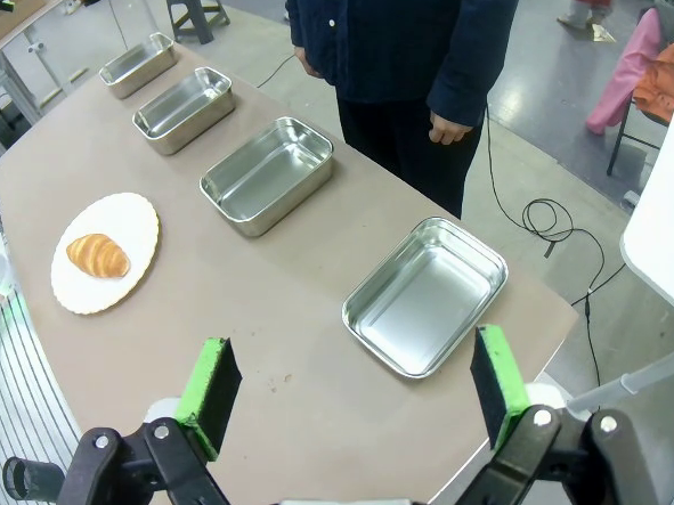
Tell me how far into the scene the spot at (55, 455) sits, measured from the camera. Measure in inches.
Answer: Approximately 22.8 in.
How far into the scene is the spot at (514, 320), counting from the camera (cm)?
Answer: It's 47.6 cm away.
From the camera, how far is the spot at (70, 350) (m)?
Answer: Depth: 0.527 m.
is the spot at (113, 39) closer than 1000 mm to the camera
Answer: Nope.
